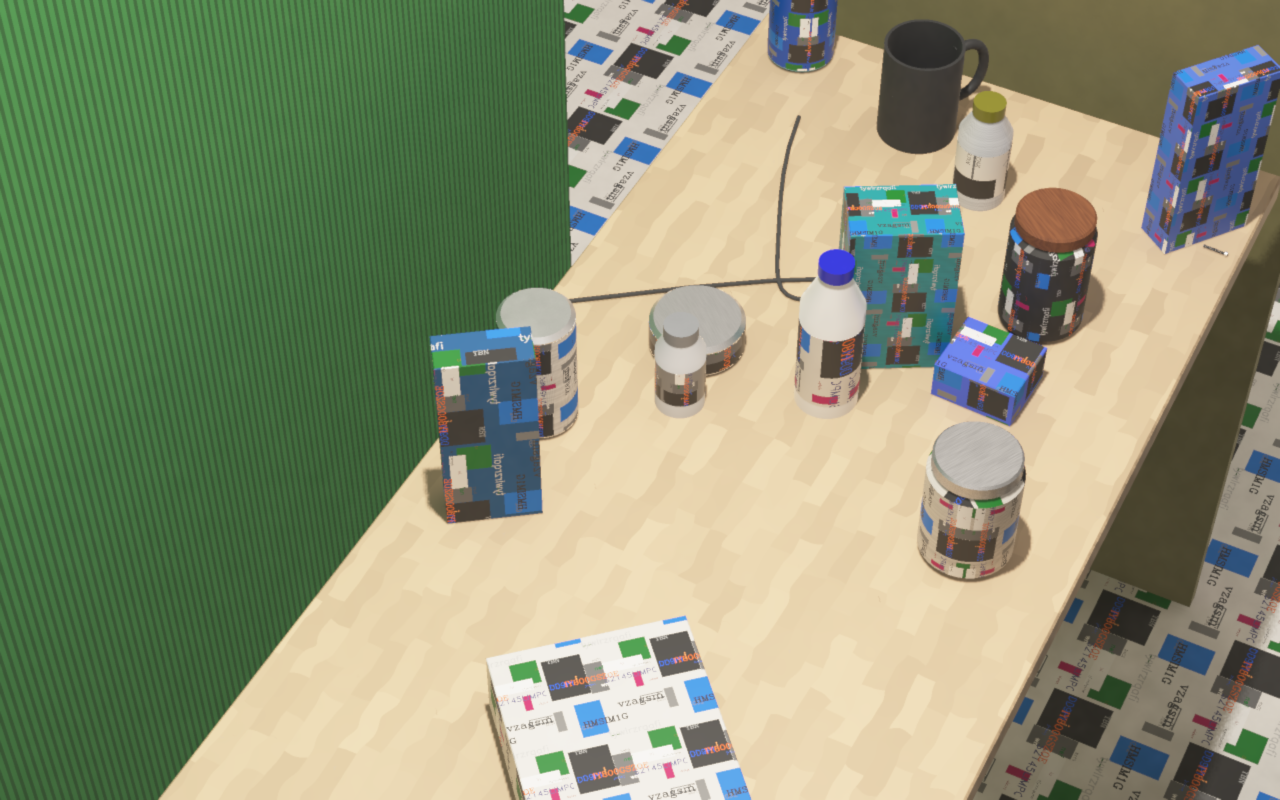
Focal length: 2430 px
1. How far into the scene is the can at [711, 318], counting from the camera in cm? Answer in a sentence.
I'd estimate 211 cm.
2. How far is the box at [488, 423] to the jar at [971, 499] in cm? Answer in a sentence.
I'd say 38 cm.
3. Range to the jar at [971, 499] in cm? Answer in a sentence.
The jar at [971, 499] sits about 189 cm away.
4. Which is at less depth: the box at [488, 423] or the surface at [323, 397]? Answer in a sentence.
Pretty sure it's the box at [488, 423].
5. camera distance: the surface at [659, 504] less than the surface at [427, 423]? (yes/no)
Yes
6. how far between the can at [711, 318] and the surface at [691, 365]
(in cm) Answer in a sentence.
My estimate is 9 cm.
7. the depth at the surface at [838, 322] in cm? Tell me briefly.
Estimated at 200 cm.
